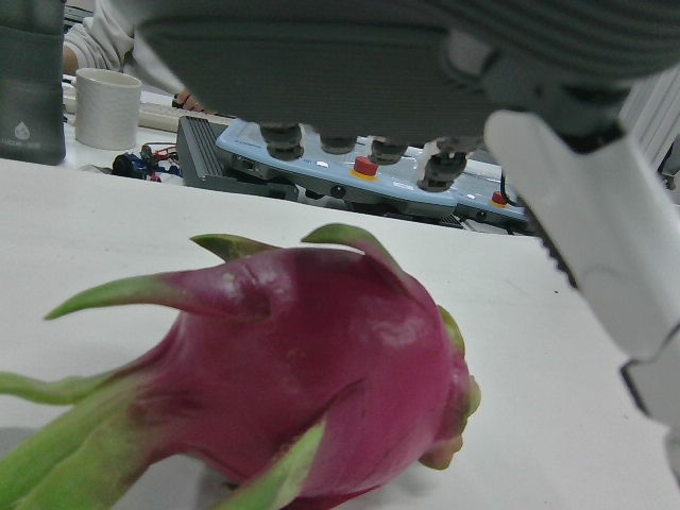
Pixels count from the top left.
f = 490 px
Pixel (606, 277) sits 7.3 centimetres from the camera.
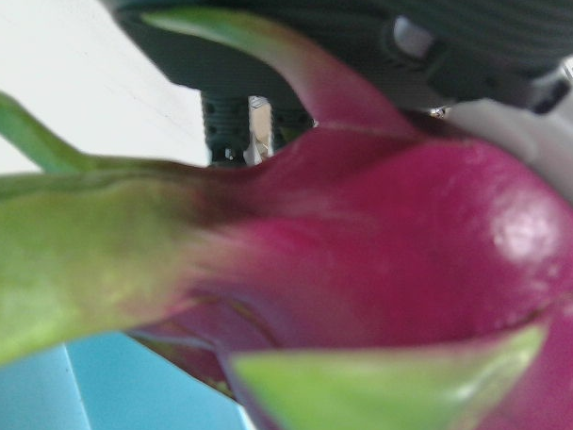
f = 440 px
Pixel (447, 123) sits 8.0 centimetres from the camera.
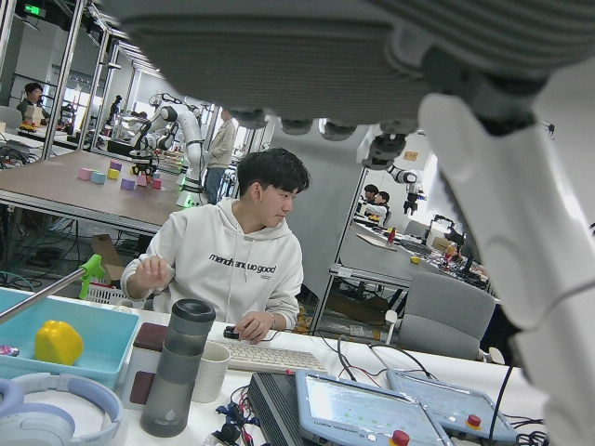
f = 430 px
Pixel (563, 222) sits 7.0 centimetres from the camera.
